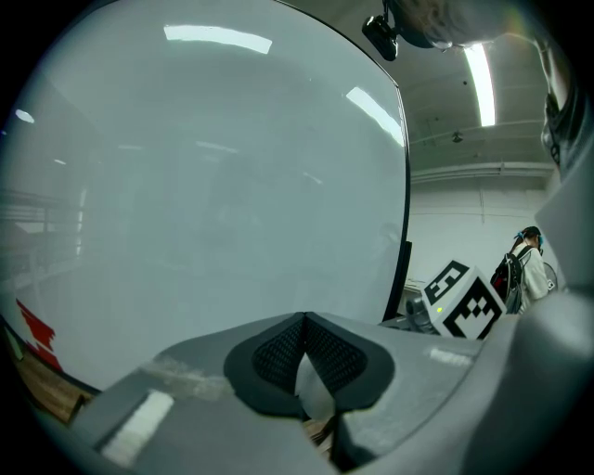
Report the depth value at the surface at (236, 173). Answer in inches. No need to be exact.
5 in
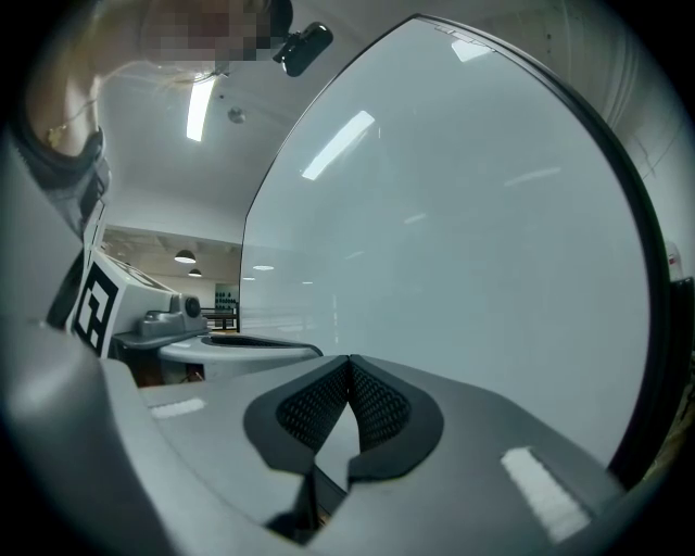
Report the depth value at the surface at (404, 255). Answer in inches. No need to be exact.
5 in
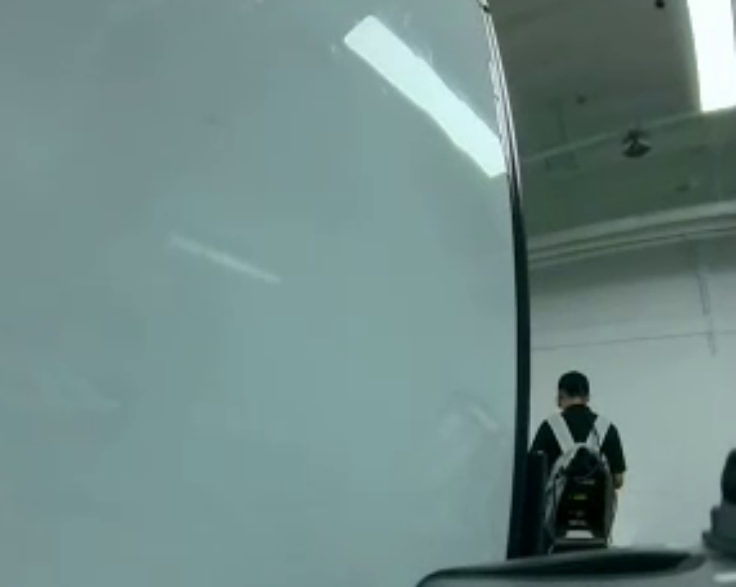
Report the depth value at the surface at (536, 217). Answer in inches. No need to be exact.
130 in
